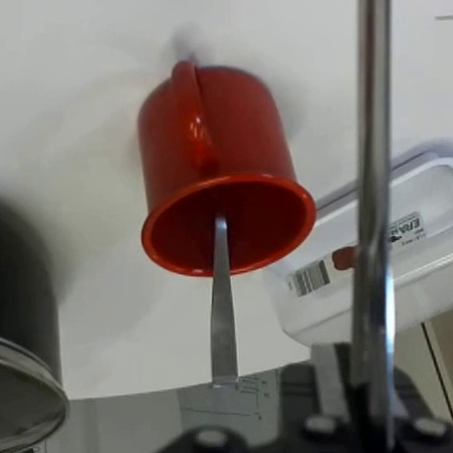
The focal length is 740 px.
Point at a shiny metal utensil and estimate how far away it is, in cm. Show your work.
Pixel: (223, 298)
Edge pixels: (215, 218), (225, 384)
Span in the image = √((225 - 215)² + (384 - 218)²) = 166 px
Real span ≈ 9.6 cm
Distance = focal length × real span / span in the image = 740 × 9.6 / 166 = 42.8 cm
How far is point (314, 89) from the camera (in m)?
0.408
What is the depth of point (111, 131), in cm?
41.5
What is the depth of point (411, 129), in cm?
44.8
